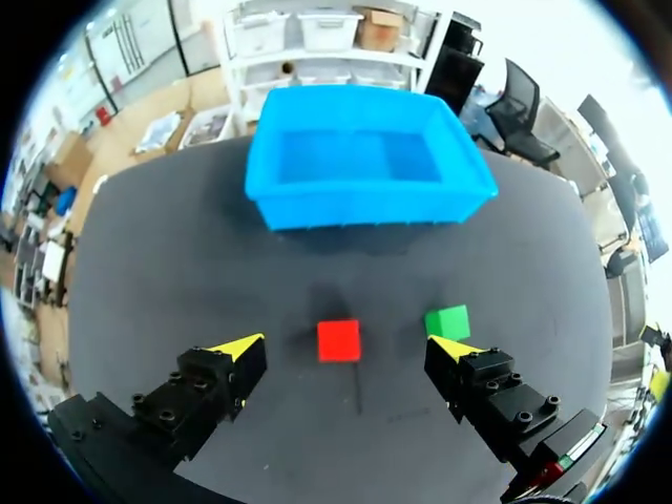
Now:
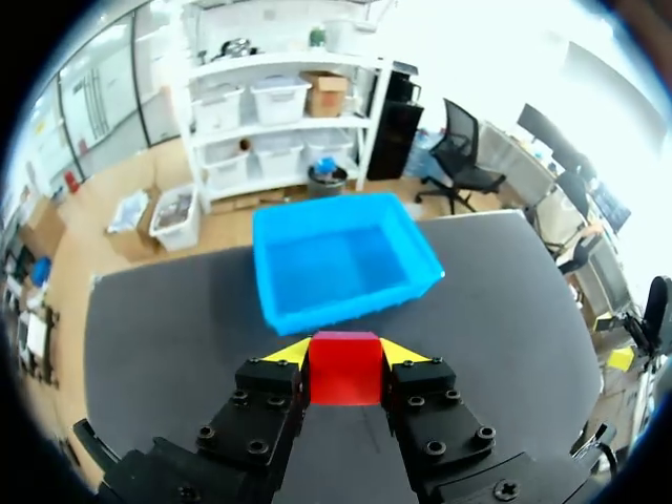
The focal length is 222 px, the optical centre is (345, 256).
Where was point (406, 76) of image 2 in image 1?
[468, 28]
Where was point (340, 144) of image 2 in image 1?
[391, 80]
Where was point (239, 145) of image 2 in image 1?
[282, 69]
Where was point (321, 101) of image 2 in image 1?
[374, 34]
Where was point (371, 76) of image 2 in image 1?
[430, 21]
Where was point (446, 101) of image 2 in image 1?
[508, 61]
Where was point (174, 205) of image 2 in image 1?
[208, 125]
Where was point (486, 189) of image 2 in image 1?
[537, 162]
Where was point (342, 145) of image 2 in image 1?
[394, 81]
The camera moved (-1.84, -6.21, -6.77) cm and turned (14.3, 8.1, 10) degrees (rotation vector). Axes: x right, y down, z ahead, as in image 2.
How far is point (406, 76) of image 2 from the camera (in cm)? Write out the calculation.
In image 1: (468, 28)
Lens distortion: too large to triangulate
Estimated depth ≈ 117.8 cm
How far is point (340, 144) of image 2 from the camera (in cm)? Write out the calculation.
In image 1: (391, 80)
Lens distortion: too large to triangulate
Estimated depth ≈ 134.5 cm
